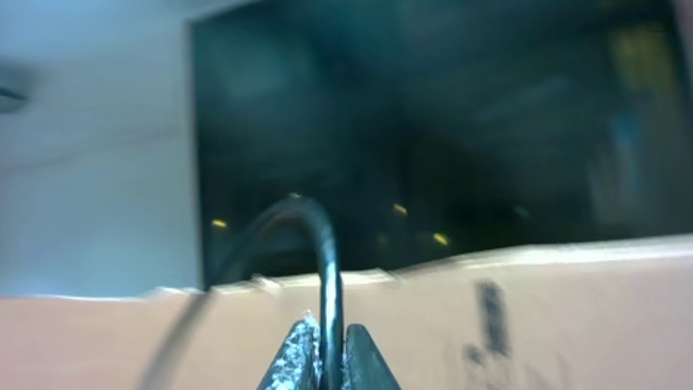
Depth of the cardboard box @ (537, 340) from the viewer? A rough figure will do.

0.43 m

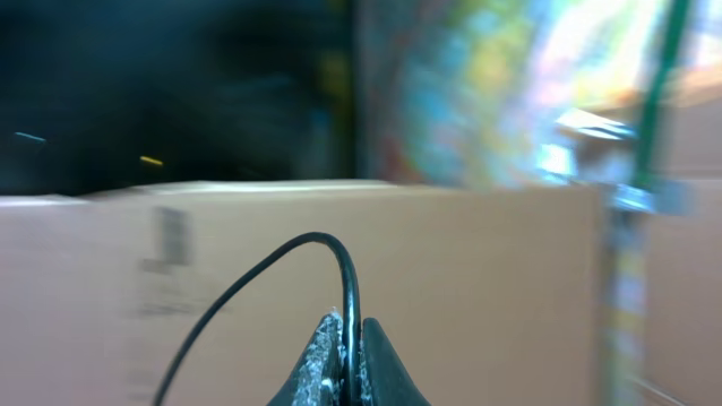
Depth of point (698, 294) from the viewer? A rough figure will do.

0.38 m

